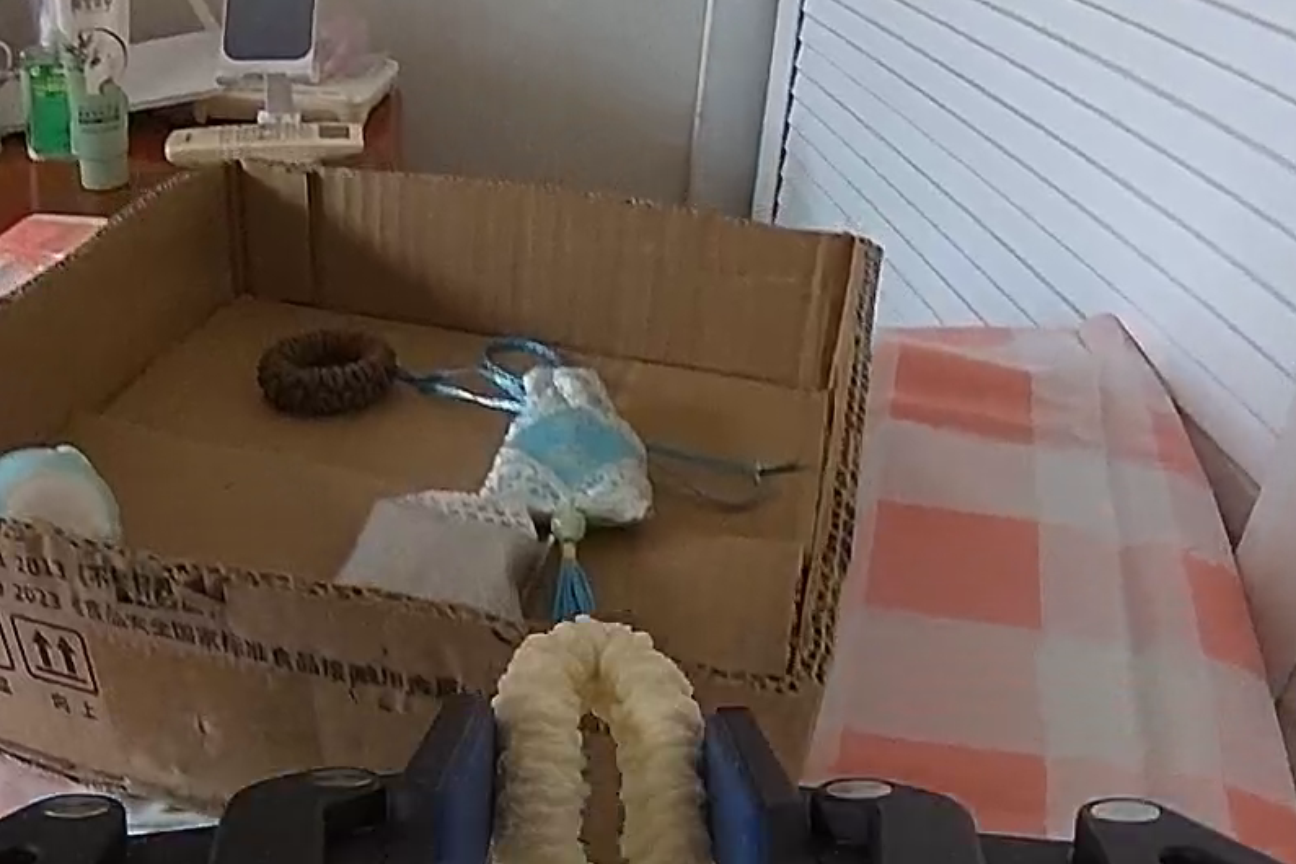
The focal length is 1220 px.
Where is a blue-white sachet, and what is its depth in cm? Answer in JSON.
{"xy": [581, 458], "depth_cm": 35.2}
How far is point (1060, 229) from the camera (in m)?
0.600
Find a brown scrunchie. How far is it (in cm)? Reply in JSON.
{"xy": [325, 372], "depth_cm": 40.1}
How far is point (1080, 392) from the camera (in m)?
0.472
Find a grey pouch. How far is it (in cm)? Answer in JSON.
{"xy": [447, 553], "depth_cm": 31.1}
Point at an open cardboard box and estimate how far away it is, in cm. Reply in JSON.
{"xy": [318, 633], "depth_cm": 22.9}
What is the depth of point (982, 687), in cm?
32.4
